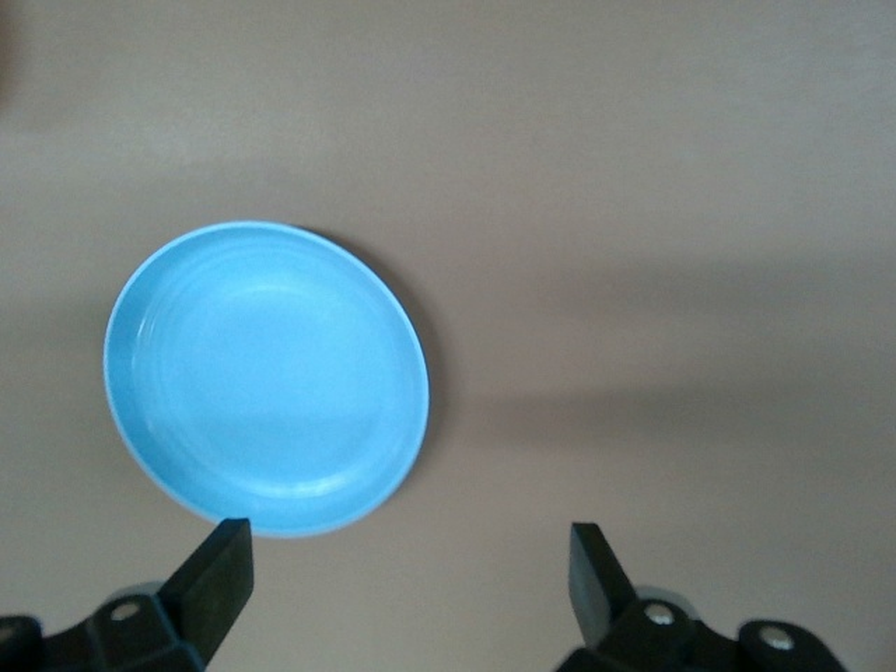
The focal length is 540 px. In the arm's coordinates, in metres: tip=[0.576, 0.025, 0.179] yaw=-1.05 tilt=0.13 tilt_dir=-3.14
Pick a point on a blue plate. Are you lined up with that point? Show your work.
Blue plate: pixel (266, 367)
Where the gripper would land: (450, 366)
Gap right in the image ≈ -0.116 m
Gap up in the image ≈ 0.001 m
Image right, in the arm's axes = (cos(yaw), sin(yaw)) = (cos(-1.05), sin(-1.05)) = (0.498, -0.867)
Image up, in the arm's axes = (-sin(yaw), cos(yaw)) = (0.867, 0.498)
Move = gap right × image right + gap up × image up = -0.116 × (0.498, -0.867) + 0.001 × (0.867, 0.498) = (-0.057, 0.101) m
New position = tip + move = (0.576, 0.025) + (-0.057, 0.101) = (0.519, 0.126) m
Length of the move = √((-0.057)² + 0.101²) = 0.116 m
Lined up (within 0.02 m)? 0.116 ≥ 0.02, so no
